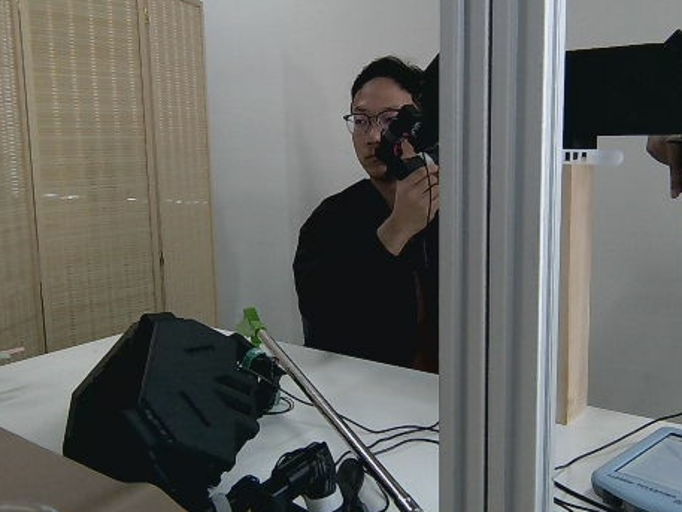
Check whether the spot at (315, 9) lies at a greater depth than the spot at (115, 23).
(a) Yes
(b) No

a

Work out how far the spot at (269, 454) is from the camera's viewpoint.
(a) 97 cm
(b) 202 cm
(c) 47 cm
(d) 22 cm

a

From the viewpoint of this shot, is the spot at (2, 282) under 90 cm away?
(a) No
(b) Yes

a

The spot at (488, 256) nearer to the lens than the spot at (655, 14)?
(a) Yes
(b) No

a

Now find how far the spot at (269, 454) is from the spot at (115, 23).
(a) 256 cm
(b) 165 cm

b

